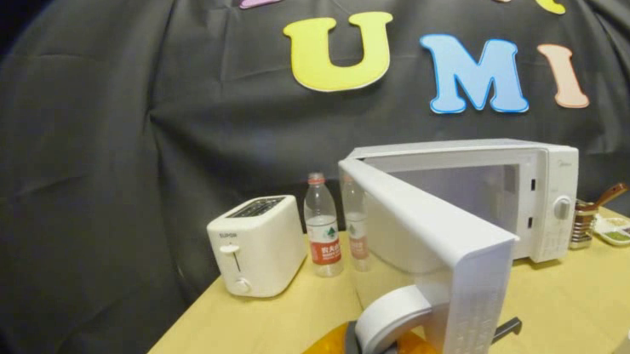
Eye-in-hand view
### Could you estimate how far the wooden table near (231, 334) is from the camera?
approximately 38.7 centimeters

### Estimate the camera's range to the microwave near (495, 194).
approximately 49.1 centimeters

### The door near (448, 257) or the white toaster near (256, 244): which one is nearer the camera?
the door

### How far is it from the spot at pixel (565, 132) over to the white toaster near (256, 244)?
approximately 106.2 centimeters

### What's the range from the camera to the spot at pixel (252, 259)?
approximately 48.3 centimeters

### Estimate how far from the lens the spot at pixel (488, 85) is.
approximately 71.8 centimeters

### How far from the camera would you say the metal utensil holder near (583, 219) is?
approximately 38.5 centimeters

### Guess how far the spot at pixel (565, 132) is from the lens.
approximately 65.5 centimeters

